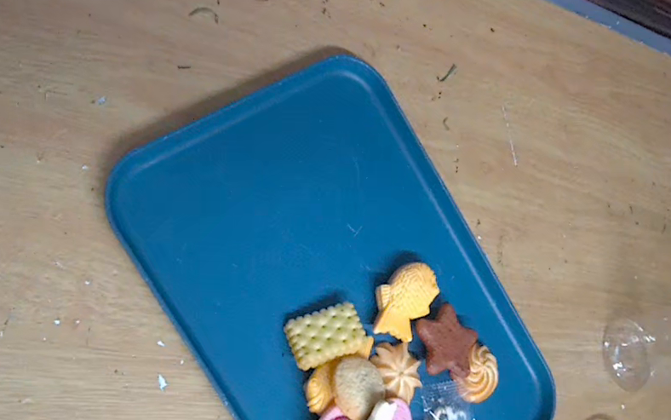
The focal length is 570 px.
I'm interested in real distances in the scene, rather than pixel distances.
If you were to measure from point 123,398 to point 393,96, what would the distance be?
0.925 feet

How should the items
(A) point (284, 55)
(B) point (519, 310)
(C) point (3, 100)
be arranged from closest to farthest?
1. (C) point (3, 100)
2. (A) point (284, 55)
3. (B) point (519, 310)

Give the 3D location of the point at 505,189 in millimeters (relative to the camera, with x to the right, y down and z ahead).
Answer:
(143, -13, 482)

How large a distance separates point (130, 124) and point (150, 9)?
7.6cm

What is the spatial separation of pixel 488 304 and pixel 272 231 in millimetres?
179

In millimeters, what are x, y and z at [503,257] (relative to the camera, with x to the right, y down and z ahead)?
(138, 39, 461)

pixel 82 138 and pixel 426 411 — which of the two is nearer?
pixel 82 138

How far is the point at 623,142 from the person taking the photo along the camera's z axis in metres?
0.565

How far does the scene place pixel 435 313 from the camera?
413mm

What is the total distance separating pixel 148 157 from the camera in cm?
35.6

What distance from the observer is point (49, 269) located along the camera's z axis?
1.046 ft

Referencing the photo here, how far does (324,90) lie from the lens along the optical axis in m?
0.427

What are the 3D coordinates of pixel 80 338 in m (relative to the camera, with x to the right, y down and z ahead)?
(-0.140, 0.068, 0.314)

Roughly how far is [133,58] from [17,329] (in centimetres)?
16.8

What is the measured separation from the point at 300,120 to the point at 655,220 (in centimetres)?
37.4

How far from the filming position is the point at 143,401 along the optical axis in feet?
1.042

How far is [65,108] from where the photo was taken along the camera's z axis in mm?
349

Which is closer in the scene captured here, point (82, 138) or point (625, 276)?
point (82, 138)

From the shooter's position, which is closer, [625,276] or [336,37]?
[336,37]

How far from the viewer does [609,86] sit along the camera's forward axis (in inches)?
22.70

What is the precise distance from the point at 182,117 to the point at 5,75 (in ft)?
0.318

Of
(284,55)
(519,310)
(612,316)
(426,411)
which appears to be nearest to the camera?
(426,411)

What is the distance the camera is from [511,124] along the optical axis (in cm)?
50.5
